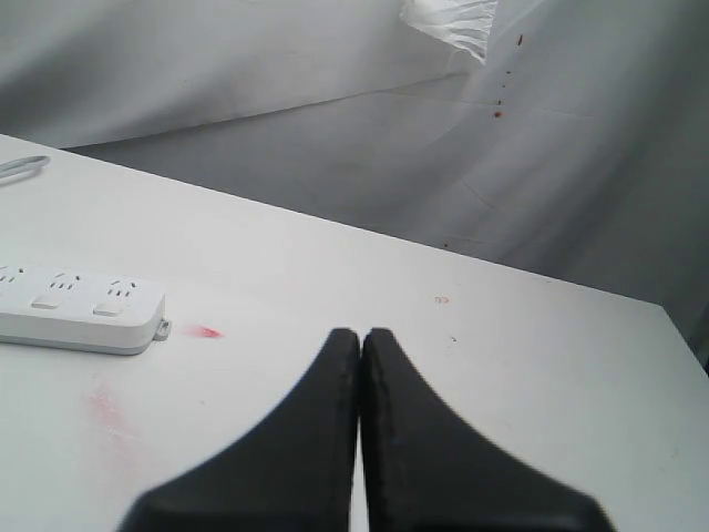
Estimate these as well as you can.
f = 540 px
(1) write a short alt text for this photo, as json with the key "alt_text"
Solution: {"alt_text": "a robot gripper over a mostly bare white table with a white power strip and pinkish-red marks, in front of a grey sheet"}
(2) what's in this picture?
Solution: a dark two-fingered gripper reaches over a white table that has a white power strip and some pinkish-red smudges on it, with a wrinkled grey sheet behind.
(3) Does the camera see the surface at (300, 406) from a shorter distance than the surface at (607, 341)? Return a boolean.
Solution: True
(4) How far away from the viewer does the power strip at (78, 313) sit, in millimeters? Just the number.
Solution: 399
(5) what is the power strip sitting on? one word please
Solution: table
